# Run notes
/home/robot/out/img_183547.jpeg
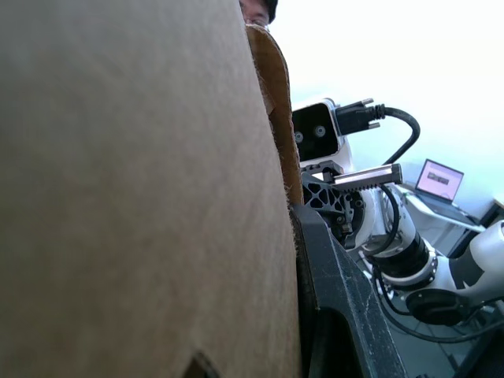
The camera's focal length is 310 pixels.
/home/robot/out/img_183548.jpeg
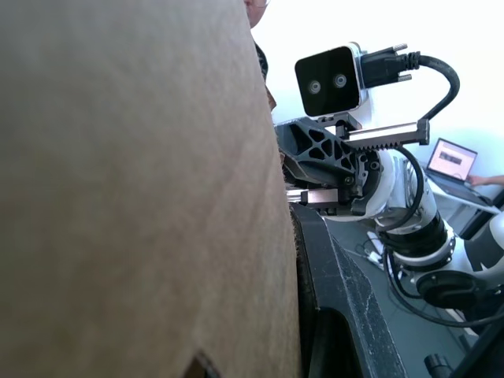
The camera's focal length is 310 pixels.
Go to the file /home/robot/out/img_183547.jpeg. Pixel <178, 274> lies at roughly 4.3 cm from the camera.
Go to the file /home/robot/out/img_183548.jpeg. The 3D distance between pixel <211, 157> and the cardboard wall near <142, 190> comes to 1.5 cm.
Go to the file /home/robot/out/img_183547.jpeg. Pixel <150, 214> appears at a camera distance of 4.1 cm.
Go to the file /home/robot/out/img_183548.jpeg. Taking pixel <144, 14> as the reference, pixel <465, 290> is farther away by 25.9 cm.
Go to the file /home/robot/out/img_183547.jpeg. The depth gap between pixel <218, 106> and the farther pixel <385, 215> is 23.3 cm.
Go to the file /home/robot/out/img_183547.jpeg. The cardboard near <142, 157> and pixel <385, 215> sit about 28.6 cm from each other.
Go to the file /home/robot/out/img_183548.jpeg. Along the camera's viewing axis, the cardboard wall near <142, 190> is 4.0 cm out.
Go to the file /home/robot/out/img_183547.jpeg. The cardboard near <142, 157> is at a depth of 4.1 cm.
